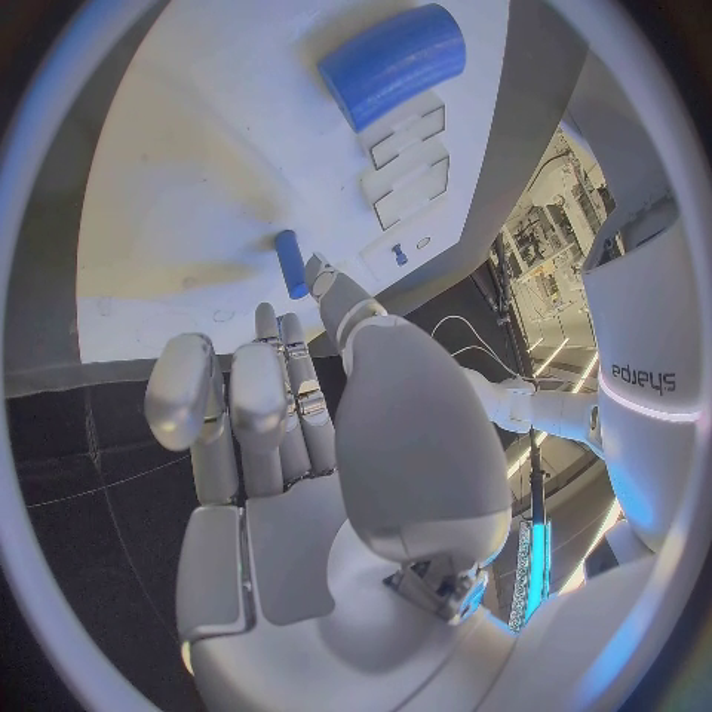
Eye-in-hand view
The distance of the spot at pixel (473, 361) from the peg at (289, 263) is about 79.7 centimeters.
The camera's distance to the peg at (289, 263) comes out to 12.7 centimeters.
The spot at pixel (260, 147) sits 7.8 centimeters from the camera.
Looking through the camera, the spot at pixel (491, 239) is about 40.1 centimeters away.
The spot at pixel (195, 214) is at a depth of 8.9 centimeters.
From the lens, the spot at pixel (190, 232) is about 9.6 centimeters away.
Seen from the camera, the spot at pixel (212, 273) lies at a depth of 13.9 centimeters.
